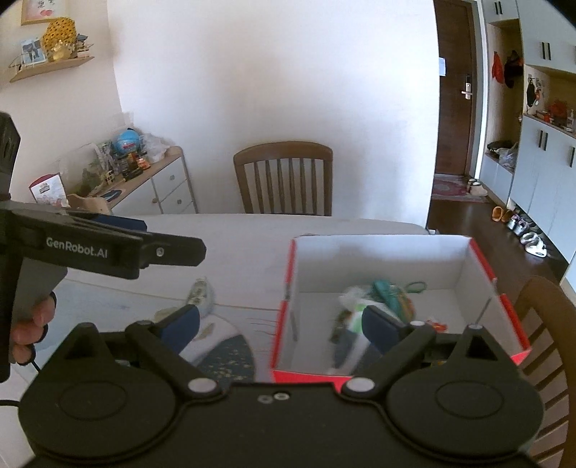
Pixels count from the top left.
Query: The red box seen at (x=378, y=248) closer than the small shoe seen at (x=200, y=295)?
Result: Yes.
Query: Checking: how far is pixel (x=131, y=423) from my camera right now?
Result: About 3.9 cm.
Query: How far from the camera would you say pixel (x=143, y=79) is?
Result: About 107.2 cm.
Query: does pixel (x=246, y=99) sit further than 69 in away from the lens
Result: No.
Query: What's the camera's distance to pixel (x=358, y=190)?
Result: About 129.7 cm.
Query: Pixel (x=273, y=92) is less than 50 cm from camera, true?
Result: No.
